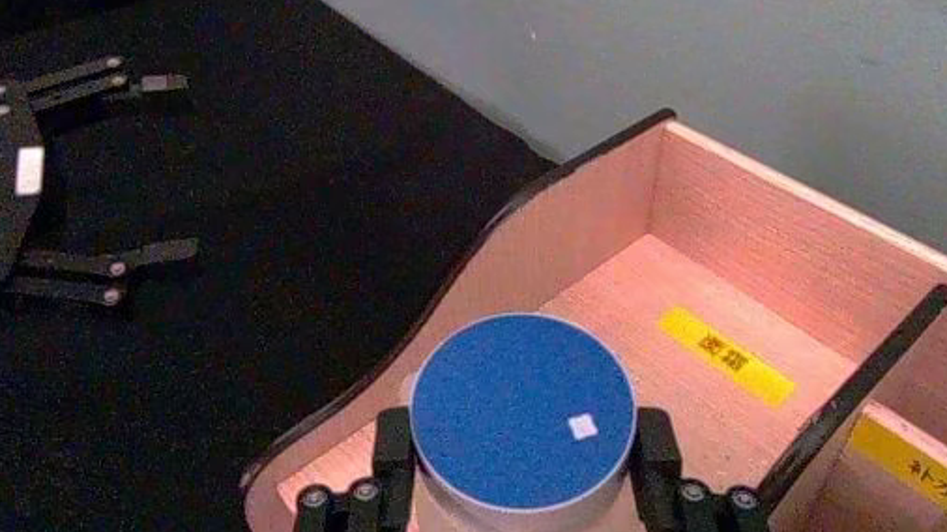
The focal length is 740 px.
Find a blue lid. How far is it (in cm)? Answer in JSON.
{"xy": [521, 399], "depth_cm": 14.8}
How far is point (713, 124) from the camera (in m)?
0.37
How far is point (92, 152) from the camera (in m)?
0.52
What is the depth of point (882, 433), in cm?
18.5
